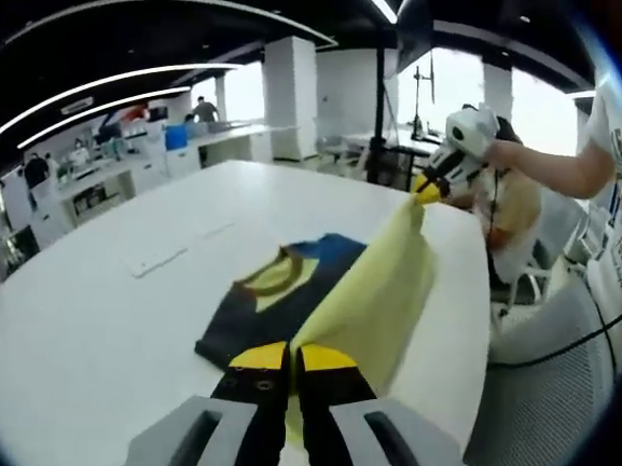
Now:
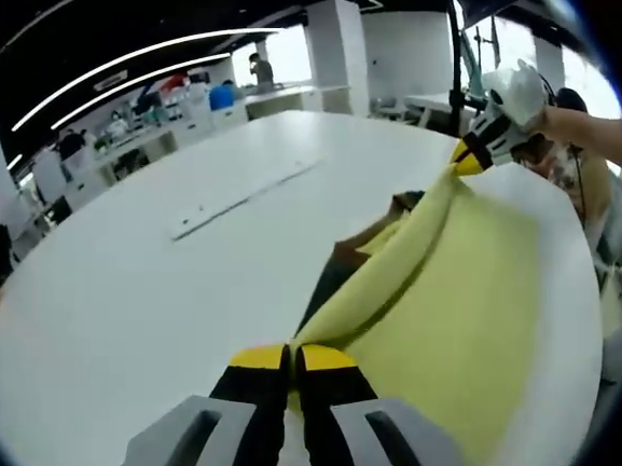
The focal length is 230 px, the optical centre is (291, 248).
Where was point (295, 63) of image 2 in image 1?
[250, 100]
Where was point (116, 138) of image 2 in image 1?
[77, 168]
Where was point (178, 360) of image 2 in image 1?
[143, 347]
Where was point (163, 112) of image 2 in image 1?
[122, 144]
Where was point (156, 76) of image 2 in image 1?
[119, 105]
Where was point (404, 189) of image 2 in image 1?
[295, 239]
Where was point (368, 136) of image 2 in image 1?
[286, 190]
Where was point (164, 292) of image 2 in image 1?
[133, 311]
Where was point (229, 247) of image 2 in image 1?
[172, 283]
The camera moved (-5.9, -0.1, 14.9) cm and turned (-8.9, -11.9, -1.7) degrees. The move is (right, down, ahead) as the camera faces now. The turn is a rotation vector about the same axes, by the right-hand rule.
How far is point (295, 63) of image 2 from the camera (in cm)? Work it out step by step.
Match in image 1: (250, 100)
Lens distortion: too large to triangulate
Estimated depth ≈ 385.6 cm
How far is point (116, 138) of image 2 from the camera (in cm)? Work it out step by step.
Match in image 1: (77, 168)
Lens distortion: too large to triangulate
Estimated depth ≈ 365.9 cm
